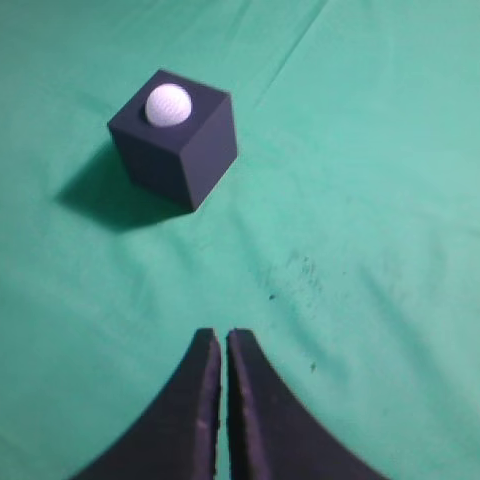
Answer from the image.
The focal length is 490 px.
Planning a pinch grasp: is the cube narrower than the 200mm finger gap?
=> yes
For this image, determine the depth of the ball. Give it in mm.
=> about 416mm
How wide does the ball measure (mm)?
=> about 39mm
Please report the distance between the lens and the cube. Give it in mm.
=> about 416mm
